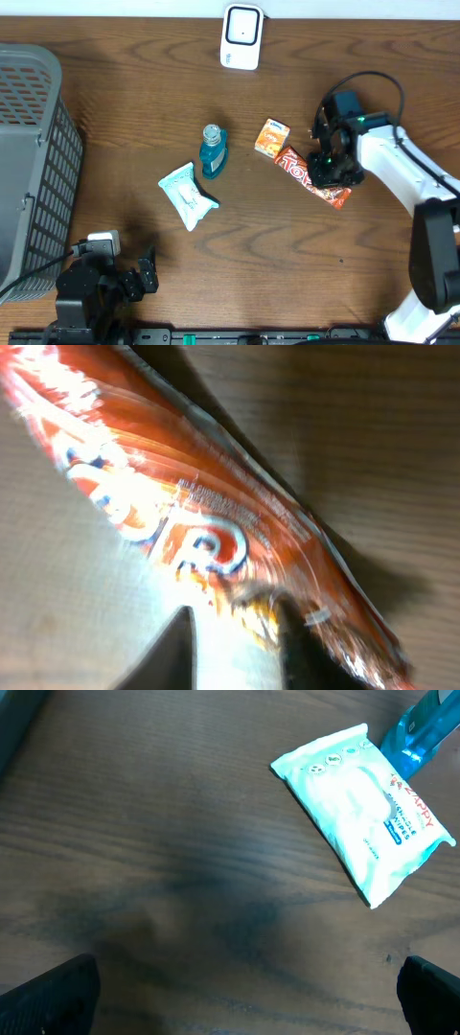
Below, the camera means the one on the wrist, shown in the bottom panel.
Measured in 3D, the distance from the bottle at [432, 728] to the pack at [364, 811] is 87 mm.
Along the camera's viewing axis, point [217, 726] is 252 mm out.
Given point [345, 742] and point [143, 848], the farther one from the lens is point [345, 742].
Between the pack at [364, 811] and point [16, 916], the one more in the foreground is point [16, 916].
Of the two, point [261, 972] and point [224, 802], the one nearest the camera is point [261, 972].
